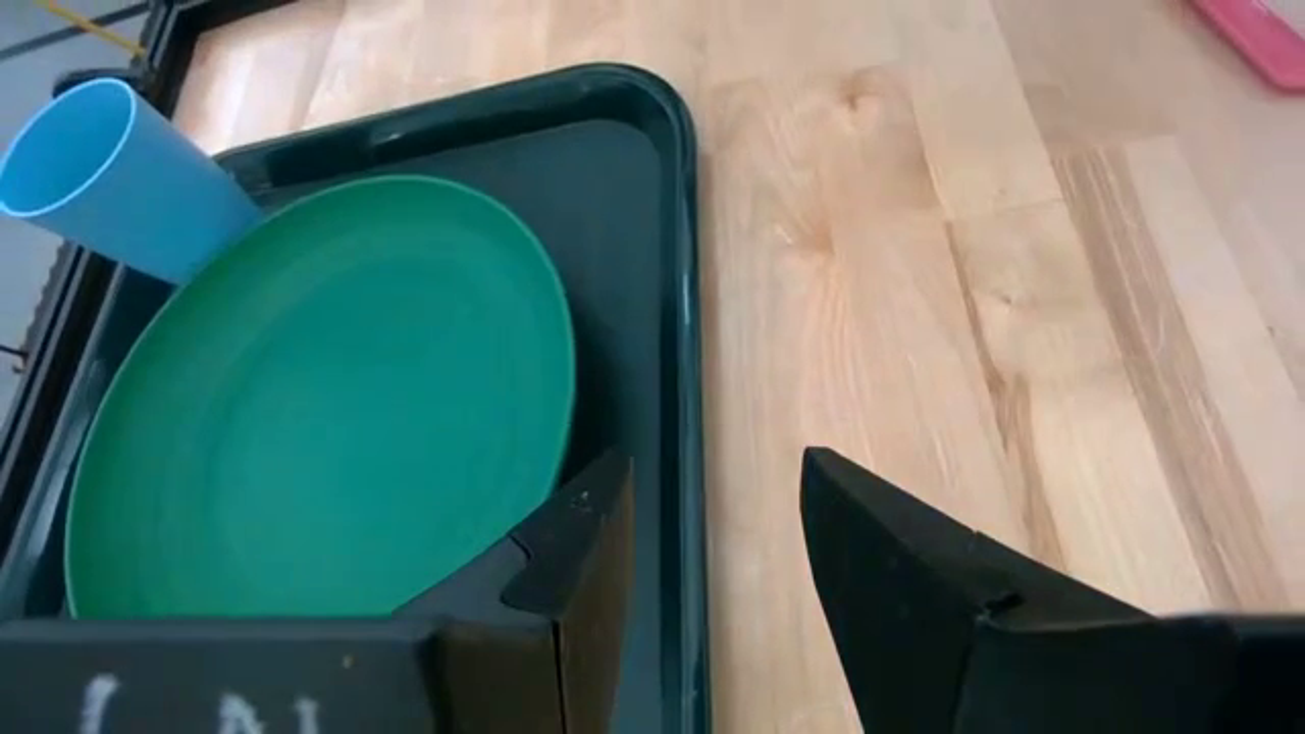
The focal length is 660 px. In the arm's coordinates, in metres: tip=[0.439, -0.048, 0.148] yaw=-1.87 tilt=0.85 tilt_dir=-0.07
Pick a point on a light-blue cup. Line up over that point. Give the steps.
Light-blue cup: at (111, 182)
Spot straight below the gripper: (793, 608)
Offset right in the picture ≈ -0.276 m
Offset up in the picture ≈ 0.175 m
Picture right, in the arm's axes = (cos(yaw), sin(yaw)) = (cos(-1.87), sin(-1.87)) = (-0.295, -0.956)
Picture up, in the arm's axes = (-sin(yaw), cos(yaw)) = (0.956, -0.295)
Move = offset right * picture right + offset up * picture up = -0.276 * (-0.295, -0.956) + 0.175 * (0.956, -0.295) = (0.249, 0.212) m
New position = tip + move = (0.439, -0.048) + (0.249, 0.212) = (0.688, 0.164) m
Length of the move = sqrt(0.249^2 + 0.212^2) = 0.327 m
Lined up to begin with (within 0.02 m)? 0.327 >= 0.02, so no
